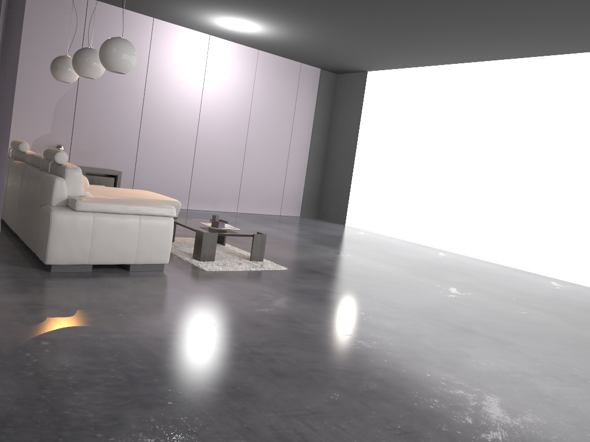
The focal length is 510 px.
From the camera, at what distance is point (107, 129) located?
782 centimetres

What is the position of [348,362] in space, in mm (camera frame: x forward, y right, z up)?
(2682, 280, -879)

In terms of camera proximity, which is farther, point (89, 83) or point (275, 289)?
point (89, 83)

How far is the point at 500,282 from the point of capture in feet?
19.2

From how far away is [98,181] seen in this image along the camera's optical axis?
742cm

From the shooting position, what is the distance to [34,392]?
1.92m

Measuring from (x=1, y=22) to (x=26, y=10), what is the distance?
19.5 ft

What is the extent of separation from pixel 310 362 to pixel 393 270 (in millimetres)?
3199

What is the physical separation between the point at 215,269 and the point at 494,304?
2533 millimetres

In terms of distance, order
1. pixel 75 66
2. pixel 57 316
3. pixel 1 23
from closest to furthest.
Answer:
pixel 1 23
pixel 57 316
pixel 75 66

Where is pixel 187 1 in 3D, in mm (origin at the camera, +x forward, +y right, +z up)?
(6904, -1454, 2633)

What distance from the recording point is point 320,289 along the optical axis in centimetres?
427

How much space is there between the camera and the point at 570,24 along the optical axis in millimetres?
5735

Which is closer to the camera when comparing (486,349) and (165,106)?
(486,349)

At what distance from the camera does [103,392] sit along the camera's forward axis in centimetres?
200

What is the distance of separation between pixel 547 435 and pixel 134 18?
768 cm

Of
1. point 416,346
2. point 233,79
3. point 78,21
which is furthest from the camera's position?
point 233,79

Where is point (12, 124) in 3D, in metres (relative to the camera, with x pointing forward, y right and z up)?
(7.04, -3.89, 0.98)

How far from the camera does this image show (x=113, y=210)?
379 centimetres

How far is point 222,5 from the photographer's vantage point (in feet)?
22.5

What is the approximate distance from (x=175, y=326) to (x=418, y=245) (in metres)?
6.07

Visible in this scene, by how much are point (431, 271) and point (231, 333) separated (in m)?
3.64

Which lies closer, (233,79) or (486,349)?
(486,349)
